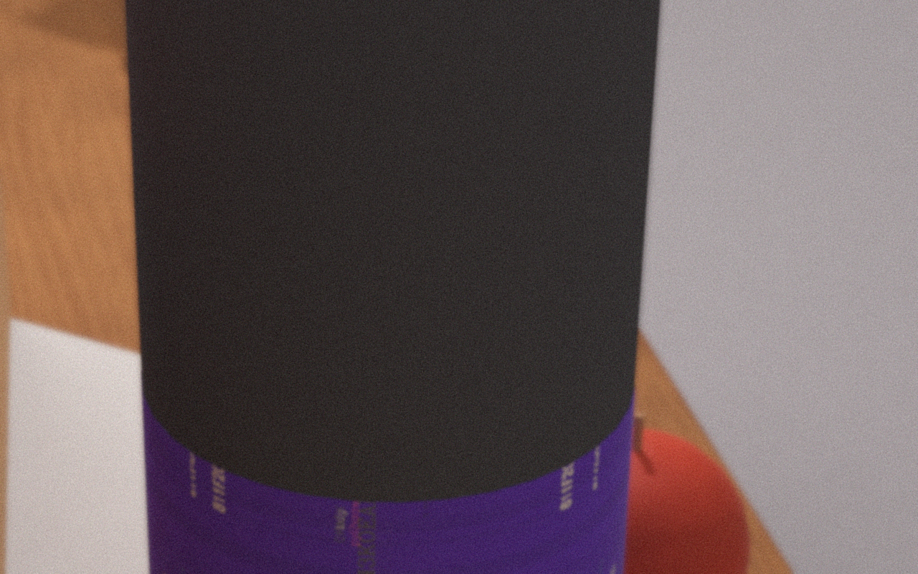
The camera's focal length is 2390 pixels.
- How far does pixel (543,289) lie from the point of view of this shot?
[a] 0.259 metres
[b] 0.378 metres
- b
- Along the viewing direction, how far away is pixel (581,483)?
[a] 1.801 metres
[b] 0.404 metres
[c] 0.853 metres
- b
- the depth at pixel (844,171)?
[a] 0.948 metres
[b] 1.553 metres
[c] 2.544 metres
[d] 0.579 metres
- c
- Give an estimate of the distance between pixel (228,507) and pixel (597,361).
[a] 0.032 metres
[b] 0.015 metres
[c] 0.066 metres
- c
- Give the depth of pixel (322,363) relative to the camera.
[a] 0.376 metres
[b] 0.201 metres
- a
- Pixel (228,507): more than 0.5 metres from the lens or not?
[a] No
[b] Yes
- a
